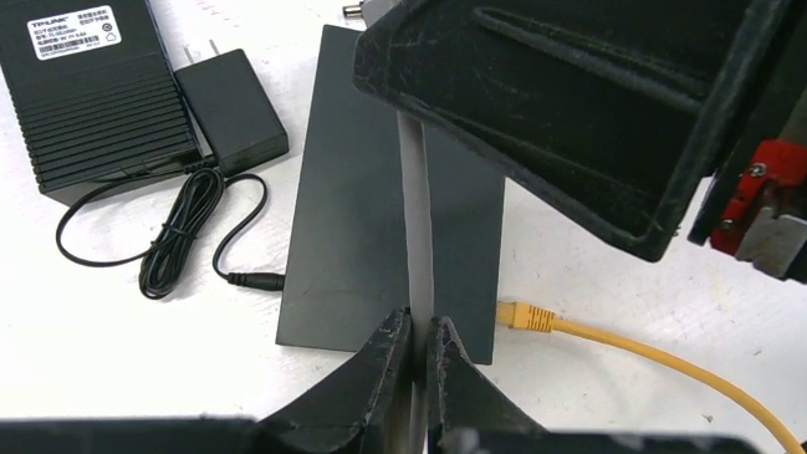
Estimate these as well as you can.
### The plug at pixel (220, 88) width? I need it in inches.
1.4 inches

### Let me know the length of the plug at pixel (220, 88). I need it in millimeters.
53 millimeters or so.

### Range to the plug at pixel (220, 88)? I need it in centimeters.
Estimated at 25.2 centimeters.

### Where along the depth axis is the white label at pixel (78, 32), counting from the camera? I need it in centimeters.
It's about 24.5 centimeters away.

